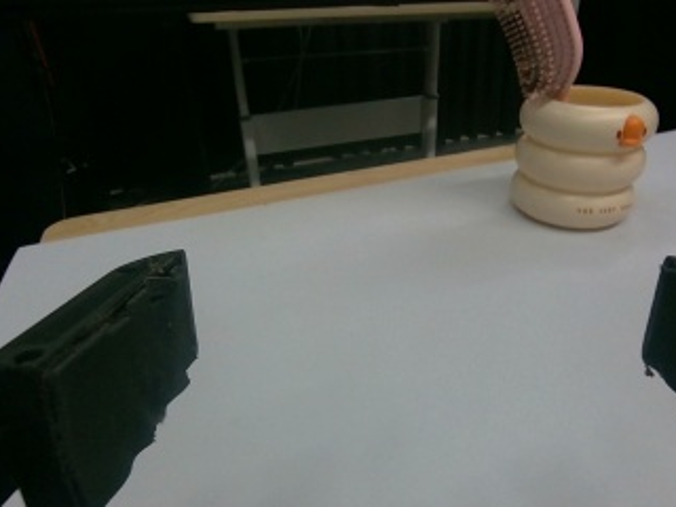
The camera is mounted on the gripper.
Q: How far is the cream ribbed holder at column 586, row 159 away from the pink hairbrush at column 543, row 39? In cm, please.
A: 9.4
Q: Say whether the spot at column 419, row 472 sits closer to the lens than the cream ribbed holder at column 586, row 159 does.
A: Yes.
Q: Report the depth value at the spot at column 100, row 438. In cm, please.
A: 6.5
Q: Quick one: depth of the pink hairbrush at column 543, row 39? In cm, please.
A: 32.2
Q: Which one is more in the foreground, the spot at column 427, row 49 or the spot at column 224, row 440?
A: spot at column 224, row 440
